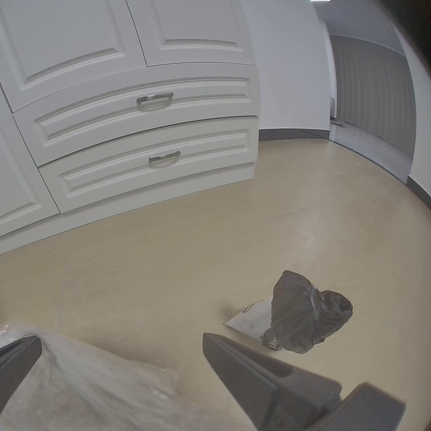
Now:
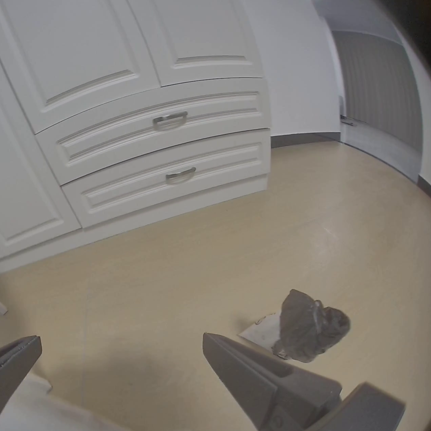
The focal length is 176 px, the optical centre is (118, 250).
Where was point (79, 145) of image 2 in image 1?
[58, 124]
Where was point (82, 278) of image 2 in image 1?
[59, 266]
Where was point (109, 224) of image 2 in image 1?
[89, 210]
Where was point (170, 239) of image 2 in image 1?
[152, 225]
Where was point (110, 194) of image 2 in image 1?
[90, 177]
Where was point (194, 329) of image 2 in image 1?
[176, 318]
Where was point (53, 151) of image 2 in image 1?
[30, 131]
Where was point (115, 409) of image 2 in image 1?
[92, 406]
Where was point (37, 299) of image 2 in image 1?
[12, 289]
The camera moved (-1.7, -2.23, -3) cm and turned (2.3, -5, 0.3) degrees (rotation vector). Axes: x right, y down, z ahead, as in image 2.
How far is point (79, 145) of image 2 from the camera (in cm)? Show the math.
Match in image 1: (58, 124)
Lens distortion: too large to triangulate
Estimated depth ~ 48.0 cm
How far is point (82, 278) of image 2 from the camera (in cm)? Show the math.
Match in image 1: (59, 266)
Lens distortion: small
With the camera's turn undone = (59, 266) rotated by (-2.3, 5, -0.3) degrees = (76, 273)
Shift in x = 76 - 82 = -6 px, too small to triangulate
Estimated depth ~ 57.9 cm
